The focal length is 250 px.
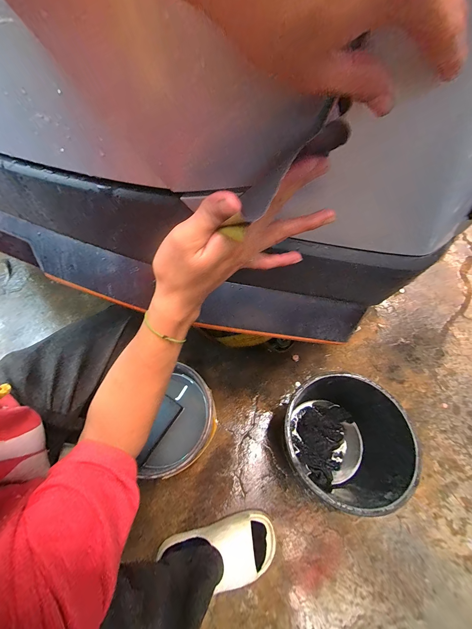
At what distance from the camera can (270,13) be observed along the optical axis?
0.345 ft

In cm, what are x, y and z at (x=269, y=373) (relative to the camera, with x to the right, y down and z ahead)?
(10.6, 18.7, 78.2)

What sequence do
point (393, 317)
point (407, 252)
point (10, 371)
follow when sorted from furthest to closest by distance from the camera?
point (393, 317), point (10, 371), point (407, 252)

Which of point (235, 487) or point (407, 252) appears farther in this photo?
point (235, 487)

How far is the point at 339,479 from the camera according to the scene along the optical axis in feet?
2.075

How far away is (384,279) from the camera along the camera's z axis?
344 millimetres

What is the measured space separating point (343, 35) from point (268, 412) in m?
0.744

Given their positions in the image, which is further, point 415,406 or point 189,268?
point 415,406

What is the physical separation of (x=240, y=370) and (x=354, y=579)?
1.807 feet

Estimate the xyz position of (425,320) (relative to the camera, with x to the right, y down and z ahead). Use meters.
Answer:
(0.675, 0.021, 0.879)

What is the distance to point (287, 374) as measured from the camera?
30.85 inches

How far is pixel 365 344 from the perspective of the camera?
32.91 inches

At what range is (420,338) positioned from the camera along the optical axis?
33.32 inches

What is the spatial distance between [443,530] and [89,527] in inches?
31.41

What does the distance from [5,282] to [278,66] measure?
3.945 ft

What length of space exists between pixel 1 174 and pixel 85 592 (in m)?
0.419

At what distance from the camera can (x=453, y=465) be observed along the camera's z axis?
0.674 metres

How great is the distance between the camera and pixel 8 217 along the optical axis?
13.59 inches

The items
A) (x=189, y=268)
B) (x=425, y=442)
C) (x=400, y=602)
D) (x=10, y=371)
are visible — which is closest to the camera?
(x=189, y=268)

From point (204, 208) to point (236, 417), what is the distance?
0.664m

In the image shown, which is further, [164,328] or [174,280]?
[164,328]

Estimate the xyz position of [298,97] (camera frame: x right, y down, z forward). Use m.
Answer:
(0.050, -0.176, 0.200)

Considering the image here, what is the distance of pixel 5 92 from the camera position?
1.349ft
